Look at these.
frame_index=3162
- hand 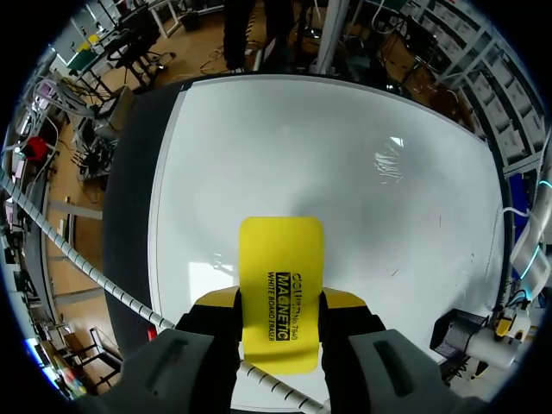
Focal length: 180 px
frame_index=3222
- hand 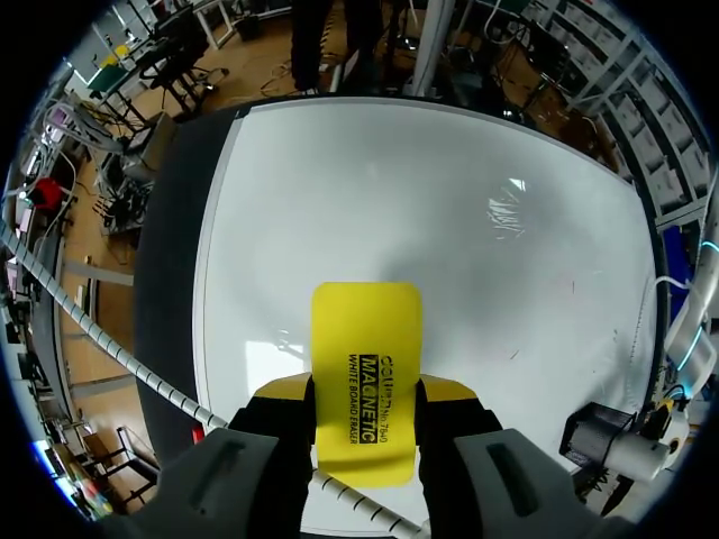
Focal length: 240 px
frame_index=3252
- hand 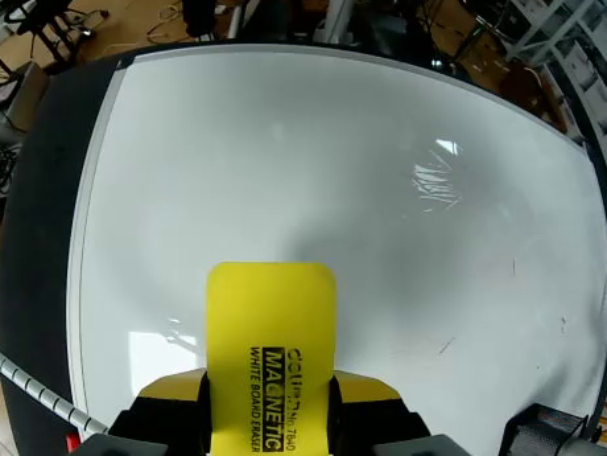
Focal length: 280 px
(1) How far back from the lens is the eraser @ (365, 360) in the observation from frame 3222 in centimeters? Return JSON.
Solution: {"result_cm": 9.0}
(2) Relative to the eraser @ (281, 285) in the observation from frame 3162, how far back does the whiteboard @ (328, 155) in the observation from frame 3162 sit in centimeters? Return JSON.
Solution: {"result_cm": 13.1}
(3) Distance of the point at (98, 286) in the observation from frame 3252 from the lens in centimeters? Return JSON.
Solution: {"result_cm": 18.5}
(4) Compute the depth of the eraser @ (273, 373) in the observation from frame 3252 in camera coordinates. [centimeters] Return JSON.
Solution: {"result_cm": 8.4}
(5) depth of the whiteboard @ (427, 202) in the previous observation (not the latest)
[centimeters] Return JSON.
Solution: {"result_cm": 22.5}
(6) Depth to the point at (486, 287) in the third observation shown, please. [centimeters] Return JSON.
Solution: {"result_cm": 23.3}
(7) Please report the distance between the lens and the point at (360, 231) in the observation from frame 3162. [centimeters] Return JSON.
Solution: {"result_cm": 21.2}
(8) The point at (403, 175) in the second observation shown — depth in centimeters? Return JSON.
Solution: {"result_cm": 22.9}
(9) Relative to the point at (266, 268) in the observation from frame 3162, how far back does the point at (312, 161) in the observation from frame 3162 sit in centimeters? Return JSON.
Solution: {"result_cm": 12.8}
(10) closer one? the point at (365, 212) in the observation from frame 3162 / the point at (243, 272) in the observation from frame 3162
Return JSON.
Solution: {"result": "point at (243, 272) in the observation from frame 3162"}
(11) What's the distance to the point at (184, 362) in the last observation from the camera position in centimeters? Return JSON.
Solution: {"result_cm": 18.3}
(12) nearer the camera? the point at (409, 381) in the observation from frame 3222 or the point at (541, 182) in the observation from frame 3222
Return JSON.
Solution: {"result": "point at (409, 381) in the observation from frame 3222"}
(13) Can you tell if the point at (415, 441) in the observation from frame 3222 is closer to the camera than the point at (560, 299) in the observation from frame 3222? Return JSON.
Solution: {"result": true}
